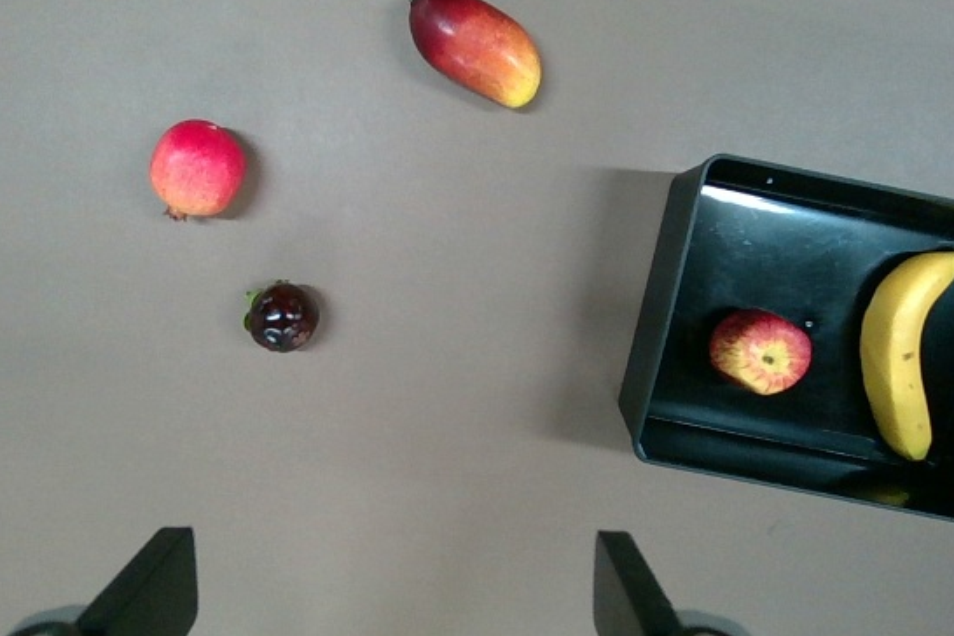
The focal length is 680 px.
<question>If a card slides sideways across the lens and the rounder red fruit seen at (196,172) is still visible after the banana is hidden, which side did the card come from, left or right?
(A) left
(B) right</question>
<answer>B</answer>
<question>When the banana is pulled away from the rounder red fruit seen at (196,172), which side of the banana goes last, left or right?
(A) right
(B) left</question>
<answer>B</answer>
